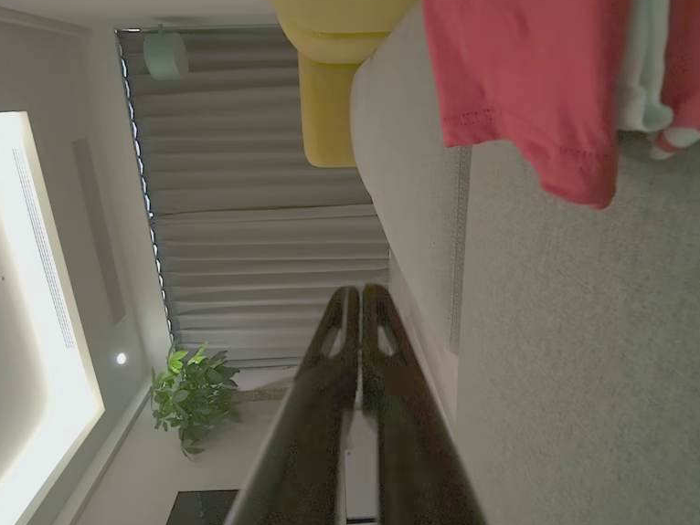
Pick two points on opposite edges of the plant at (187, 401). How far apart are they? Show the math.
True span ≈ 70.2 cm
Endpoints: (156, 427), (229, 367)
Apparent span = √((229 − 156)² + (427 − 367)²) = 94 px
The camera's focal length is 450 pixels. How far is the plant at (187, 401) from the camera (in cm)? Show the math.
Depth = focal length × true span / apparent span = 450 × 70.2 / 94 = 336.1 cm
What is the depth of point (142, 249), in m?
3.840
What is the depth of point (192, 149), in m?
3.617
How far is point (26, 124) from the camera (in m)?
2.658
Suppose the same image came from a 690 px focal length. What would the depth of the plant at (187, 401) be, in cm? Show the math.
Depth = focal length × true span / apparent span = 690 × 70.2 / 94 = 515.3 cm
